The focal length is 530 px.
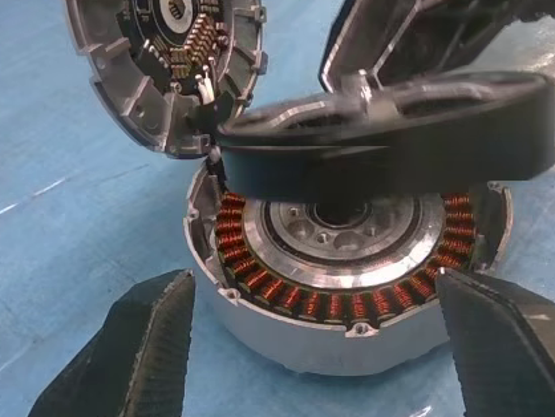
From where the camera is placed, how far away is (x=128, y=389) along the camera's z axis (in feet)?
0.212

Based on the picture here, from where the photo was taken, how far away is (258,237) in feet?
0.509

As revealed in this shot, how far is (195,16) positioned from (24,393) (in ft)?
0.427

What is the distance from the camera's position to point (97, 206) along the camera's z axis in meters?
0.213

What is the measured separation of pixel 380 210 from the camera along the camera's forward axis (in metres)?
0.156

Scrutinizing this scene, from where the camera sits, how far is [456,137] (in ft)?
0.322

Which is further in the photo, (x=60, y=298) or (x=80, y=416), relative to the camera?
(x=60, y=298)

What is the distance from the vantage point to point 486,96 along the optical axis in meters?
0.112

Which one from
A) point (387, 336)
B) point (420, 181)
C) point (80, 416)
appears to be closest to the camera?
point (80, 416)

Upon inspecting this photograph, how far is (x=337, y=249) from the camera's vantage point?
5.90 inches

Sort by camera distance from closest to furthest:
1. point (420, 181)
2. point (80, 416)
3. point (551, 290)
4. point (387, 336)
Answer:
point (80, 416), point (420, 181), point (387, 336), point (551, 290)

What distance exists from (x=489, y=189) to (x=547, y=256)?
0.046 m

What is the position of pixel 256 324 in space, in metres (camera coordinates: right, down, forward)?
(-0.005, 0.030, 0.134)

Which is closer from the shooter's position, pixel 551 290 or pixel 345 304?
pixel 345 304

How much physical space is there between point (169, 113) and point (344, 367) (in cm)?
8.6

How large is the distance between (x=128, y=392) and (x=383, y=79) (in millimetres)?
95

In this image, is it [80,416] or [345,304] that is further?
[345,304]

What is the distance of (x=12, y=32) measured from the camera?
13.77 inches

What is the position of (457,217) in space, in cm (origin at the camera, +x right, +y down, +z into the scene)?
(5.2, 0.3, 15.4)

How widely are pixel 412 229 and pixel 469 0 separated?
60mm

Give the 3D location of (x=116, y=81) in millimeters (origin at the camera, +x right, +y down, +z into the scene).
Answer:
(-40, -32, 130)

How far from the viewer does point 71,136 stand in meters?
0.252
